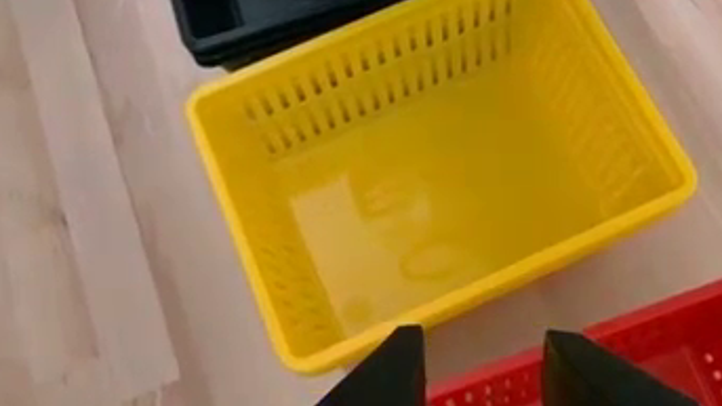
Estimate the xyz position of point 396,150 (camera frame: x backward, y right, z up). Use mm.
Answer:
(-308, 17, 23)

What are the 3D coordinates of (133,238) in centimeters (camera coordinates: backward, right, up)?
(-48.8, -15.5, -2.5)

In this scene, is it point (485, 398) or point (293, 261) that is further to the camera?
point (293, 261)

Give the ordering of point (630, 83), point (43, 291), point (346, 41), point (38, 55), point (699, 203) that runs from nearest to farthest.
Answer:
point (630, 83), point (346, 41), point (699, 203), point (43, 291), point (38, 55)

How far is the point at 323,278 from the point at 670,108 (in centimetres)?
30.5

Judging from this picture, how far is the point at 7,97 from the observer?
543 mm

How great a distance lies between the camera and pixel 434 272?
0.289m

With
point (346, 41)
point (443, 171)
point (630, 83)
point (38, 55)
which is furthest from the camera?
point (38, 55)

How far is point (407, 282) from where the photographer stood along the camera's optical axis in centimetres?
29.0

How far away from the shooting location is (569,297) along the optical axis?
430 mm

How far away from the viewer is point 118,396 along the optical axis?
45.1 centimetres

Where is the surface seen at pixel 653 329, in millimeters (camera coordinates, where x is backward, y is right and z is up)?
(-229, 103, -44)

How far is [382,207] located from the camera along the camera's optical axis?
0.990 feet

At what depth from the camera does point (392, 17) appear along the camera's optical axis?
26.6 cm

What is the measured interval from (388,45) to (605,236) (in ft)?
0.374

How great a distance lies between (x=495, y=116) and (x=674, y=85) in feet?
0.769

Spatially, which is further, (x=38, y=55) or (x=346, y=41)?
(x=38, y=55)

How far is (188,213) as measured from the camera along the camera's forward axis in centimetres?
48.8

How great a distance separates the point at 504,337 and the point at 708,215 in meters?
0.160

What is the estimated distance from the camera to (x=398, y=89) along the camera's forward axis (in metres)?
0.300

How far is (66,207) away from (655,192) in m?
0.409

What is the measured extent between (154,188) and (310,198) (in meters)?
0.228

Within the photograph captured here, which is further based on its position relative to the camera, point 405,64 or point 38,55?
point 38,55
